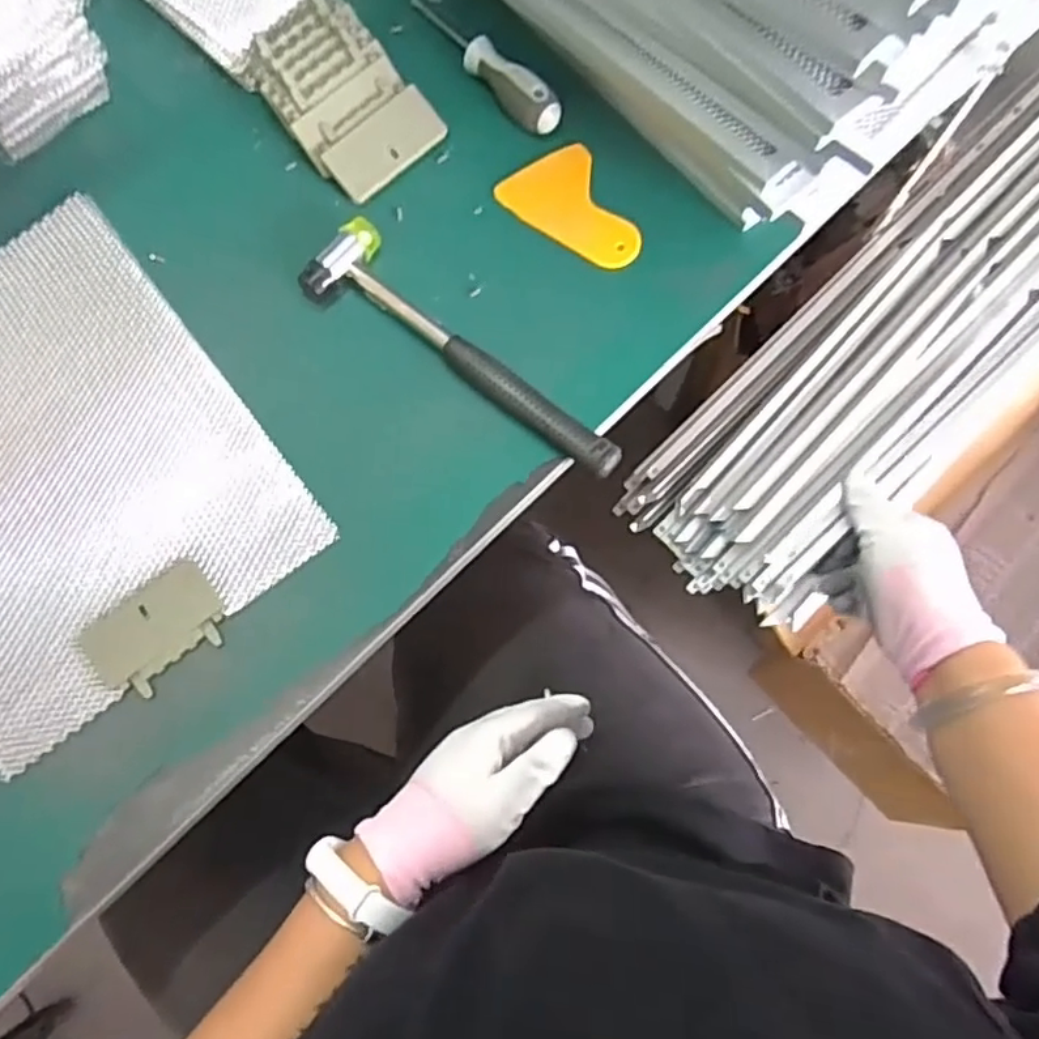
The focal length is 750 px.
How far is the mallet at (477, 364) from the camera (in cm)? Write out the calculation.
Opposite edges: (337, 231), (608, 477)
Real span ≈ 23.7 cm
Apparent span = √((608 - 337)² + (477 - 231)²) = 366 px
Depth = focal length × real span / apparent span = 750 × 23.7 / 366 = 48.6 cm
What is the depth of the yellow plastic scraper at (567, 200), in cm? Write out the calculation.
Opposite edges: (545, 154), (618, 271)
Real span ≈ 9.6 cm
Apparent span = √((618 - 545)² + (271 - 154)²) = 138 px
Depth = focal length × real span / apparent span = 750 × 9.6 / 138 = 52.2 cm
